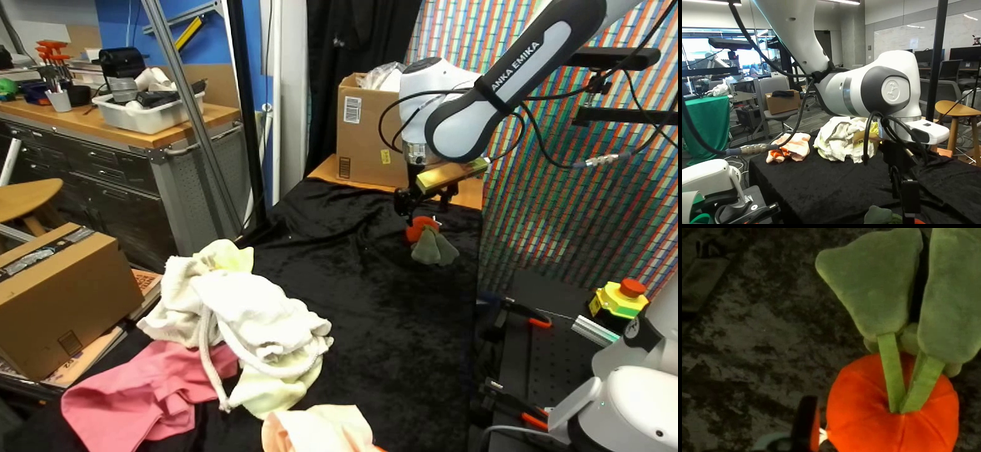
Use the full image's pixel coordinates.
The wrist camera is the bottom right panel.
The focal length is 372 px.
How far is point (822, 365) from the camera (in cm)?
27.3
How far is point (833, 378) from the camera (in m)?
0.274
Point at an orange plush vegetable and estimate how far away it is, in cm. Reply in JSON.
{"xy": [894, 438], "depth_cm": 19.5}
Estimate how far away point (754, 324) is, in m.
0.275
